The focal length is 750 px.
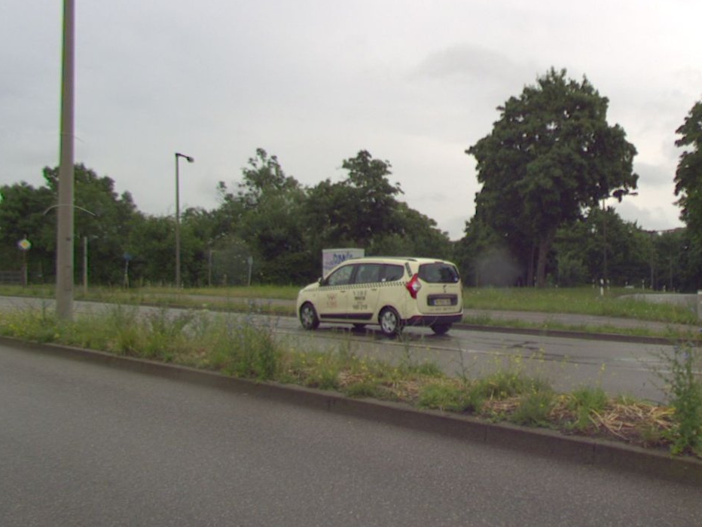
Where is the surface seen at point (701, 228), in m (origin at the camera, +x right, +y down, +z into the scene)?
(31.18, -3.06, 63.05)

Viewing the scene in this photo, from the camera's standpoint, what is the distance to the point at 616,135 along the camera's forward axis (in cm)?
4221

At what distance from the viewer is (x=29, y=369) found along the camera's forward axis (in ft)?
39.3

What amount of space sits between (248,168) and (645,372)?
6856cm

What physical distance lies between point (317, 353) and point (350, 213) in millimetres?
42498

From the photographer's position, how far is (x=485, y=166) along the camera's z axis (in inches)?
1851

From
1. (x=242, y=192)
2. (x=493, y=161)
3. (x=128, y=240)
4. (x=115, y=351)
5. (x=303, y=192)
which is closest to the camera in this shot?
(x=115, y=351)

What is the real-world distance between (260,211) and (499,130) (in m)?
23.5

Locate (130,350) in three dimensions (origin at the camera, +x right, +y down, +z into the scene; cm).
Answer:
(-302, 119, 1128)

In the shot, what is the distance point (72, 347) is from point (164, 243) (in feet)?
160

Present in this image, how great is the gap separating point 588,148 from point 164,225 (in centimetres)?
3256

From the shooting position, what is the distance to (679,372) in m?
9.90

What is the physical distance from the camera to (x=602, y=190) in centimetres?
4307

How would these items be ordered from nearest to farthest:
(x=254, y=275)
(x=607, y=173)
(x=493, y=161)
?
(x=607, y=173), (x=493, y=161), (x=254, y=275)

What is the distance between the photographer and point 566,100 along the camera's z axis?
44.6 metres

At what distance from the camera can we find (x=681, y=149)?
1745 inches

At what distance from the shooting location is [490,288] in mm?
14689

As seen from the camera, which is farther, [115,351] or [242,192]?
[242,192]

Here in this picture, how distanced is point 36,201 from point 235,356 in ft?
197

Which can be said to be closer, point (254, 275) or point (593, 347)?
point (593, 347)

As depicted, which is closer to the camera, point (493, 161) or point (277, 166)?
point (493, 161)

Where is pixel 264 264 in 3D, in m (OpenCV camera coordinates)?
(-6.35, 0.01, 59.60)

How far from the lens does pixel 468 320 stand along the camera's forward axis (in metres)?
14.4
